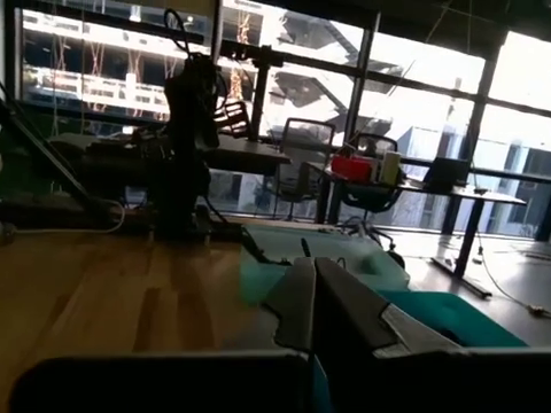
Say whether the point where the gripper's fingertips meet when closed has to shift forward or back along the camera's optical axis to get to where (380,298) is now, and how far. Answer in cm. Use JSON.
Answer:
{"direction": "back", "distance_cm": 3.2}

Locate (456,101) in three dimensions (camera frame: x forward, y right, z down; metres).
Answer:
(3.903, 1.920, -1.115)

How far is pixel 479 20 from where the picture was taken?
12.082ft

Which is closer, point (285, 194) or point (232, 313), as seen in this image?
point (232, 313)

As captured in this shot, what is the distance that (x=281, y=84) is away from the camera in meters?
3.550

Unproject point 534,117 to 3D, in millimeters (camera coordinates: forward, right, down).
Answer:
(4175, 2965, -1019)

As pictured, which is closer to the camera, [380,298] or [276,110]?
[380,298]

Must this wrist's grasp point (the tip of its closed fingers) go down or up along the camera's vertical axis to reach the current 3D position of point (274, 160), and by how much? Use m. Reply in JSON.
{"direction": "up", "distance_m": 0.163}

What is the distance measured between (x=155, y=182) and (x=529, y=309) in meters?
3.108

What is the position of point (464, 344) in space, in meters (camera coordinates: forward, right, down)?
(0.479, 0.247, 0.181)

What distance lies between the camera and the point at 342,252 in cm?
71.8

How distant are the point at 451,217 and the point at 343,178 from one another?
241.3 centimetres

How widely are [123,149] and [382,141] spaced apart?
8.540 feet

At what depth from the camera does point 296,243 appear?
0.699 metres

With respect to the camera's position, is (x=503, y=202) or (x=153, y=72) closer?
(x=503, y=202)

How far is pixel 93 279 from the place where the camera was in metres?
0.533

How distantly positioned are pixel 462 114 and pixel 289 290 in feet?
14.677

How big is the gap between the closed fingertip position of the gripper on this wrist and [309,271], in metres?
0.017

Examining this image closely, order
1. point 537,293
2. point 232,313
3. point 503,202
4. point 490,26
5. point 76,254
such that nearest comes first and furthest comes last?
point 232,313 → point 76,254 → point 503,202 → point 537,293 → point 490,26

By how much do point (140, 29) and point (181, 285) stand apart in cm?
325.9

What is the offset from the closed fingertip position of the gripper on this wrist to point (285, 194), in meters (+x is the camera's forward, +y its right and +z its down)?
(3.103, 0.073, -0.122)

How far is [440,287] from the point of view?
2960 mm

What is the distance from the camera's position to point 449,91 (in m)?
3.856

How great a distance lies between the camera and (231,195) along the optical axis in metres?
3.554

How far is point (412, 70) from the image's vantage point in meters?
3.730

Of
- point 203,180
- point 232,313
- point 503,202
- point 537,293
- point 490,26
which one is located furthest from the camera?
point 490,26

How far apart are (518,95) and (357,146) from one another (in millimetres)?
2155
